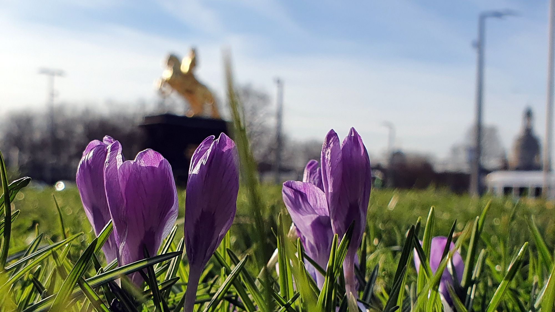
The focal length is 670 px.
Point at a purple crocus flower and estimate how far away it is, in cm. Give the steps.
Pixel: (332, 200)
Endpoints: (347, 293), (350, 128)
Span in pixels = √((350 - 347)² + (293 - 128)²) = 165 px
Physical span ≈ 7.9 cm
Depth = focal length × physical span / span in pixels = 670 × 7.9 / 165 = 32.1 cm
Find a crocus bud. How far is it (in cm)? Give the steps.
Pixel: (209, 205)
Endpoints: (189, 311), (222, 133)
Span in pixels = √((222 - 189)² + (311 - 133)²) = 181 px
Physical span ≈ 8.6 cm
Depth = focal length × physical span / span in pixels = 670 × 8.6 / 181 = 31.8 cm
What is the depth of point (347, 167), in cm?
32.1
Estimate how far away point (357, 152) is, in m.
0.321
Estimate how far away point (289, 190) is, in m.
0.323
